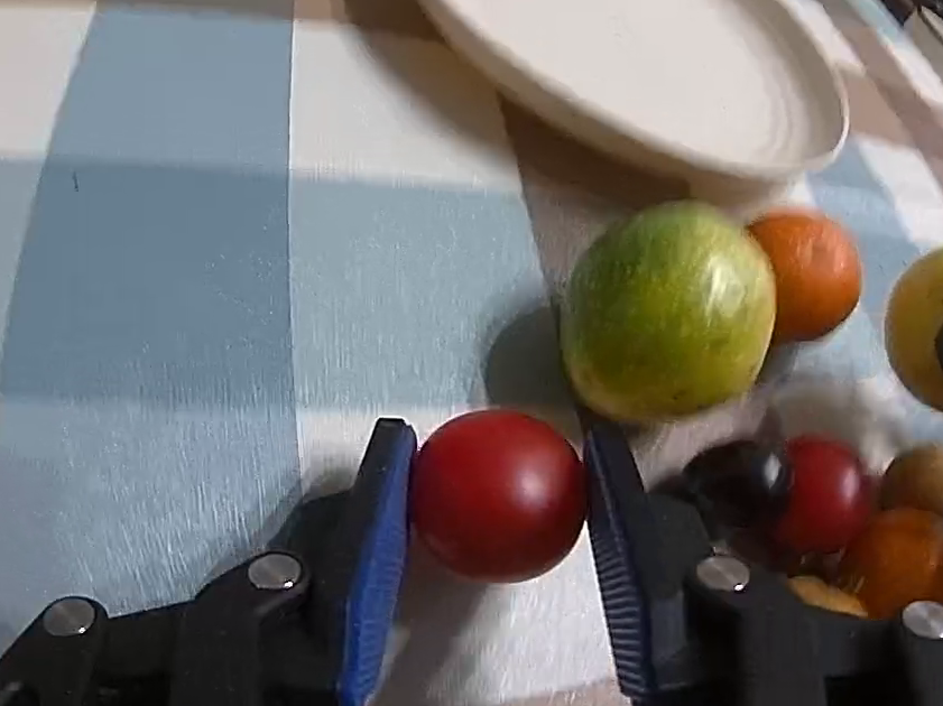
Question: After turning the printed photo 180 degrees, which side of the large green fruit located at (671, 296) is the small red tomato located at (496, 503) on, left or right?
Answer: right

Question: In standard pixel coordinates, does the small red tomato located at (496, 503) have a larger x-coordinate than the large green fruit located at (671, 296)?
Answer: no

